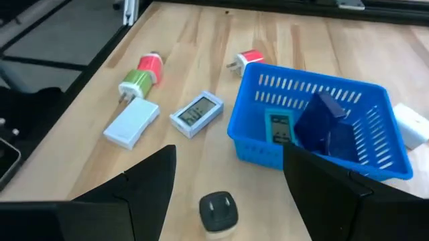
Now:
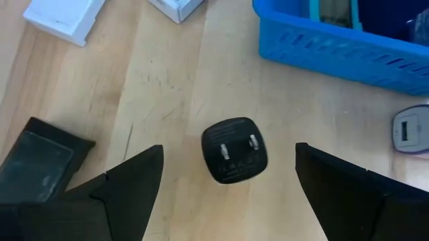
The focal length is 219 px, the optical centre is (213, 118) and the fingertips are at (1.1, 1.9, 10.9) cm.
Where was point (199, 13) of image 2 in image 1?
[201, 133]
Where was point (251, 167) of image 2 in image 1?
[228, 220]
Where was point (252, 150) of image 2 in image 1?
[228, 210]
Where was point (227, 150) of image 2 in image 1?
[212, 205]
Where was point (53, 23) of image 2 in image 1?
[118, 137]
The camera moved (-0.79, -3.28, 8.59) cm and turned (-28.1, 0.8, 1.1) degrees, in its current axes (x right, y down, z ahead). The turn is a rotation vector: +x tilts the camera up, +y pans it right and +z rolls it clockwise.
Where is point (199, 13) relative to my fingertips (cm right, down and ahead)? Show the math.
Same point in image 1: (201, 133)
Lens distortion: small
Without the rotation = (201, 133) rotated by (28.1, -0.8, -1.1) degrees = (196, 20)
Shift in y = 20 - 13 = 7 px, too small to triangulate
Estimated depth ≈ 15.6 cm
Right of the camera = (x - centre x) × depth / focal length = (199 - 213) × 15.6 / 219 = -1.0 cm
Down from the camera = (y - centre y) × depth / focal length = (13 - 118) × 15.6 / 219 = -7.5 cm
Offset = (right, down, depth) - fingertips = (-1.0, -7.5, 15.6) - (1.1, 1.9, 10.9) = (-2.1, -9.4, 4.7) cm
Between the fingers? no
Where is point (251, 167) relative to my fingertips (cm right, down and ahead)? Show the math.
Same point in image 1: (228, 220)
Lens distortion: small
Without the rotation = (228, 220) rotated by (28.1, -0.8, -1.1) degrees = (224, 106)
Shift in y = 106 - 167 = -61 px
Pixels from centre = 106 - 118 = -12 px
Depth = (focal length × move down - pixels from centre × move ahead) / shift = (219 × (-3.28) - (-12) × 8.59) / (-61) = (-718.32 - (-103.08)) / (-61) = -615.24 / (-61) = 10.1 cm
Right of the camera = (x - centre x) × depth / focal length = (251 - 213) × 10.1 / 219 = 1.8 cm
Down from the camera = (y - centre y) × depth / focal length = (167 - 118) × 10.1 / 219 = 2.3 cm
Offset = (right, down, depth) - fingertips = (1.8, 2.3, 10.1) - (1.1, 1.9, 10.9) = (0.7, 0.4, -0.8) cm
Between the fingers? yes
